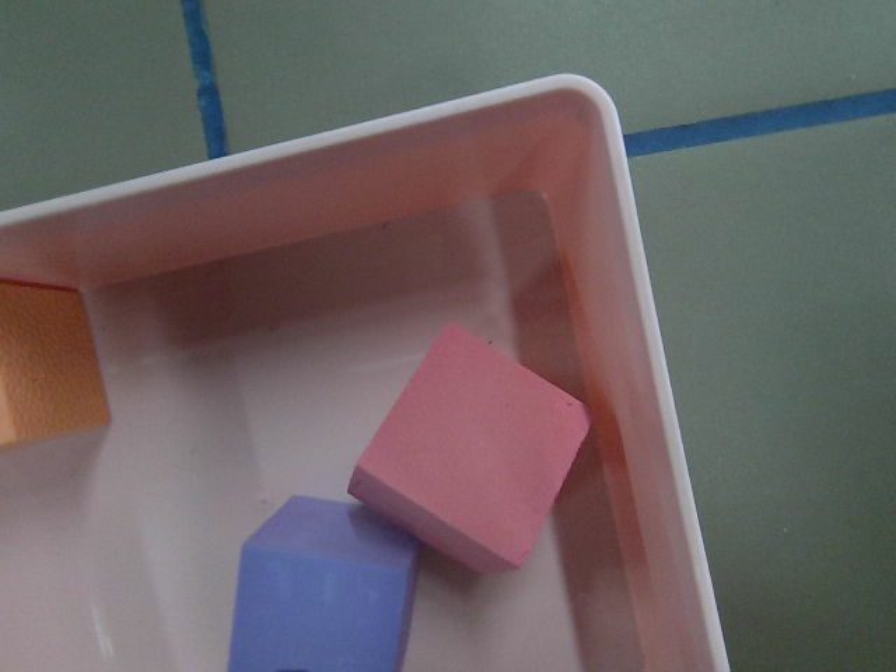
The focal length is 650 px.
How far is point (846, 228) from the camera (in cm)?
27.6
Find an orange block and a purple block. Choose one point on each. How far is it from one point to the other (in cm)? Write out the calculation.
Orange block: pixel (51, 381), depth ~ 26.1 cm
Purple block: pixel (328, 570), depth ~ 23.0 cm
Offset in the image plane ~ 13.5 cm
Depth offset = 26.1 - 23.0 = 3.1 cm
Distance = sqrt(offset in the image plane**2 + depth offset**2) = sqrt(13.5**2 + 3.1**2) = 13.9 cm
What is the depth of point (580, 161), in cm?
21.5
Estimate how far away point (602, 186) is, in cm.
19.7
